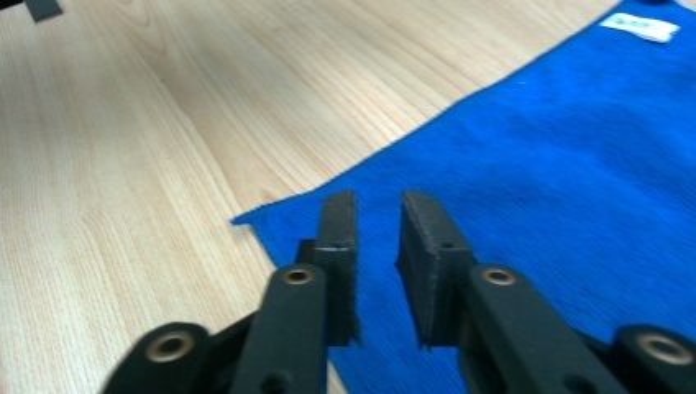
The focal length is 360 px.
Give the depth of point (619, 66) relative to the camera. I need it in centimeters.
Estimated at 20.0 cm.
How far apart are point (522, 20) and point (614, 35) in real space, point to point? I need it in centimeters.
~5.3 cm
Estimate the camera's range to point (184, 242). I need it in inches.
Roughly 6.3 in from the viewpoint.
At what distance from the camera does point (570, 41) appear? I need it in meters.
I'd say 0.216 m.
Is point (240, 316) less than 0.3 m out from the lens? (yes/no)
Yes.
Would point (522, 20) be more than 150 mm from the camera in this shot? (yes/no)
Yes.
